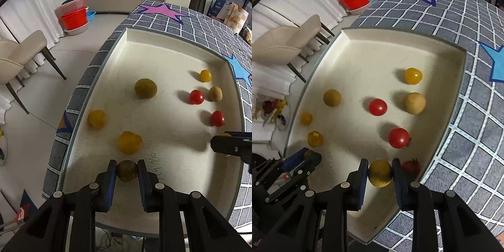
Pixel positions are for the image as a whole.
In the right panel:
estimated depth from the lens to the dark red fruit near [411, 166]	0.118 metres
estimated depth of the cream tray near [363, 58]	0.171 metres
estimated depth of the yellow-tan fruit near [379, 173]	0.100 metres
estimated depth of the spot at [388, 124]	0.145 metres
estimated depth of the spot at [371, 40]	0.171 metres
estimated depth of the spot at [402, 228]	0.124 metres
